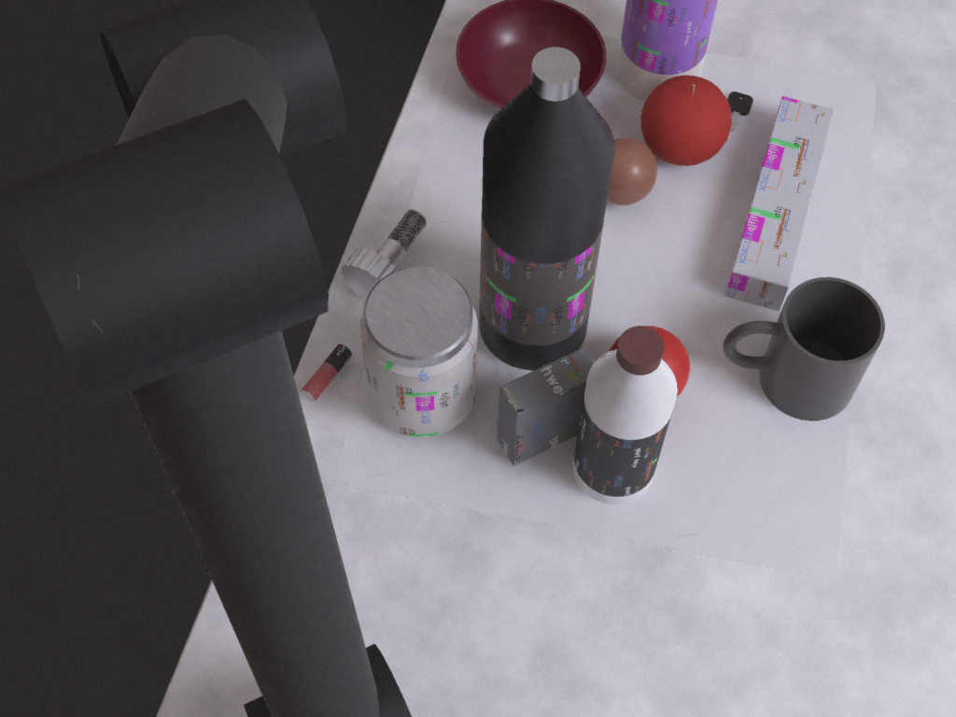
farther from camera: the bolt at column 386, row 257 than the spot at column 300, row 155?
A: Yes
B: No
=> B
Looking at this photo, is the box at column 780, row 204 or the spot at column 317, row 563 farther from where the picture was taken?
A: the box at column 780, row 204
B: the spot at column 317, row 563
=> A
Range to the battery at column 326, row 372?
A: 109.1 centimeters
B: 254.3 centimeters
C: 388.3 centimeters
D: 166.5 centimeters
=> A
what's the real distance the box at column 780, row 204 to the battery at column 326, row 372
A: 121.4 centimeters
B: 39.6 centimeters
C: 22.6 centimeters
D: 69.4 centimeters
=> B
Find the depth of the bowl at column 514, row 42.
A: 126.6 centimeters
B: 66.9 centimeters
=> A
